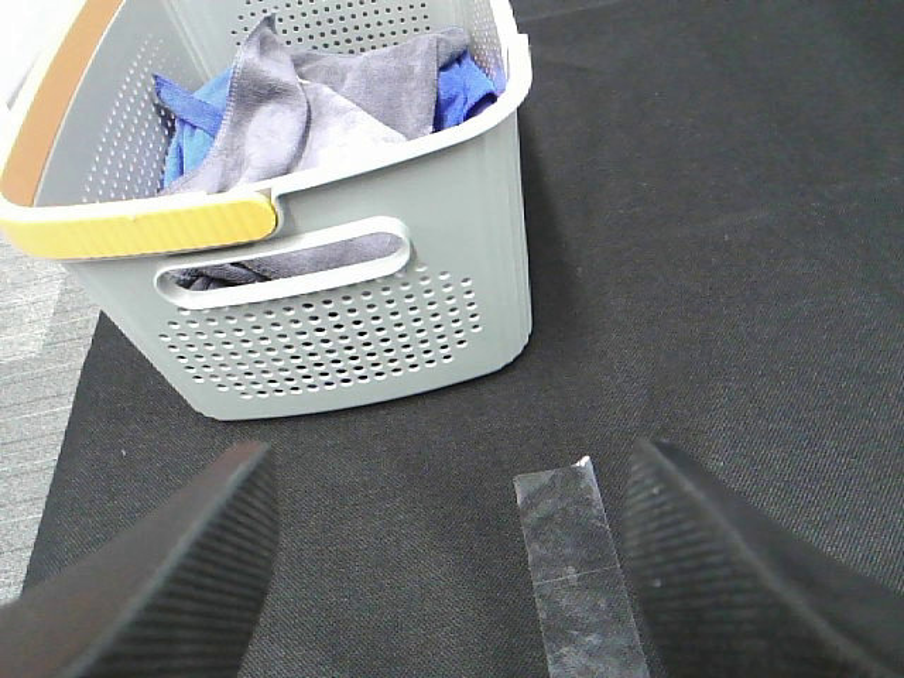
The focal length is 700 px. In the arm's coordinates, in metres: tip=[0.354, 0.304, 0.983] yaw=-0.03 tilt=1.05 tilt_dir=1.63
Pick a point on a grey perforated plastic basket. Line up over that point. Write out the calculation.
Grey perforated plastic basket: pixel (369, 341)
Where the gripper would land: below the image
Error right in the image ≈ -0.071 m
Error up in the image ≈ 0.181 m
Image right, in the arm's axes = (cos(yaw), sin(yaw)) = (cos(-0.03), sin(-0.03)) = (1.000, -0.030)
Image up, in the arm's axes = (-sin(yaw), cos(yaw)) = (0.030, 1.000)
Move = error right × image right + error up × image up = -0.071 × (1.000, -0.030) + 0.181 × (0.030, 1.000) = (-0.066, 0.183) m
Target = tip + move = (0.354, 0.304) + (-0.066, 0.183) = (0.288, 0.487) m
Length of the move = √((-0.066)² + 0.183²) = 0.195 m
Already lined up (within 0.02 m)? 0.195 ≥ 0.02, so no
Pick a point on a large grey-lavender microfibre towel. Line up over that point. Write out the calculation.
Large grey-lavender microfibre towel: pixel (332, 115)
Where the gripper would land: below the image
Error right in the image ≈ -0.105 m
Error up in the image ≈ 0.364 m
Image right, in the arm's axes = (cos(yaw), sin(yaw)) = (cos(-0.03), sin(-0.03)) = (1.000, -0.030)
Image up, in the arm's axes = (-sin(yaw), cos(yaw)) = (0.030, 1.000)
Move = error right × image right + error up × image up = -0.105 × (1.000, -0.030) + 0.364 × (0.030, 1.000) = (-0.094, 0.367) m
Target = tip + move = (0.354, 0.304) + (-0.094, 0.367) = (0.260, 0.671) m
Length of the move = √((-0.094)² + 0.367²) = 0.379 m
Already lined up (within 0.02 m)? 0.379 ≥ 0.02, so no
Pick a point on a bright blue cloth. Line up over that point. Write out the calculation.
Bright blue cloth: pixel (466, 85)
Where the gripper would land: below the image
Error right in the image ≈ -0.011 m
Error up in the image ≈ 0.403 m
Image right, in the arm's axes = (cos(yaw), sin(yaw)) = (cos(-0.03), sin(-0.03)) = (1.000, -0.030)
Image up, in the arm's axes = (-sin(yaw), cos(yaw)) = (0.030, 1.000)
Move = error right × image right + error up × image up = -0.011 × (1.000, -0.030) + 0.403 × (0.030, 1.000) = (0.001, 0.403) m
Target = tip + move = (0.354, 0.304) + (0.001, 0.403) = (0.355, 0.707) m
Length of the move = √(0.001² + 0.403²) = 0.403 m
Already lined up (within 0.02 m)? 0.403 ≥ 0.02, so no
